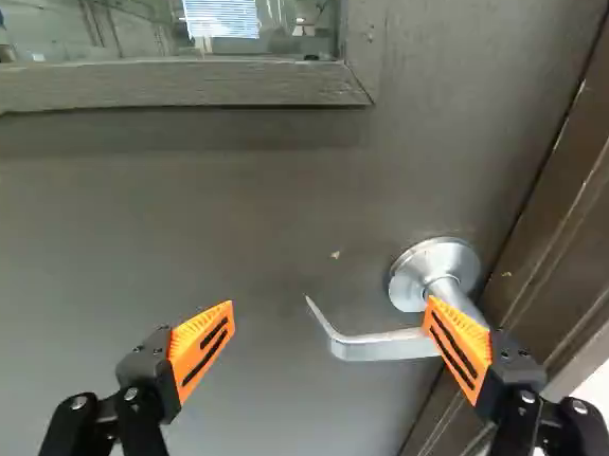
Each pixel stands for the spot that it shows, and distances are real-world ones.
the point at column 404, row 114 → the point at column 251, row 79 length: 9.4 centimetres
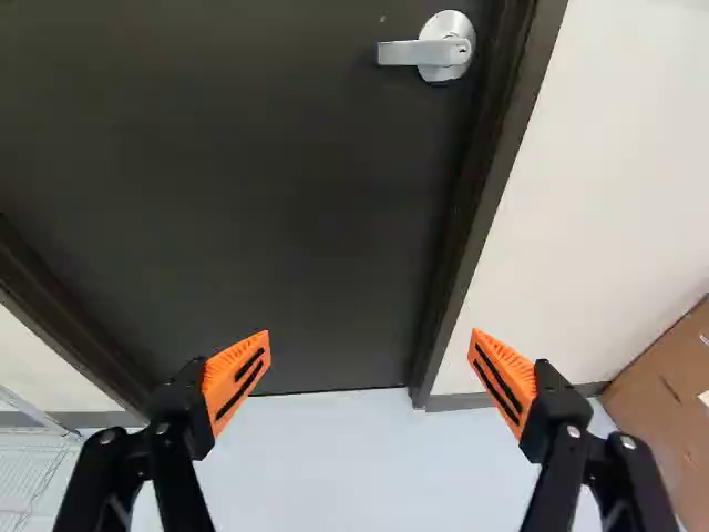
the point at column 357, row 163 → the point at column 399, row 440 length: 83.8 centimetres
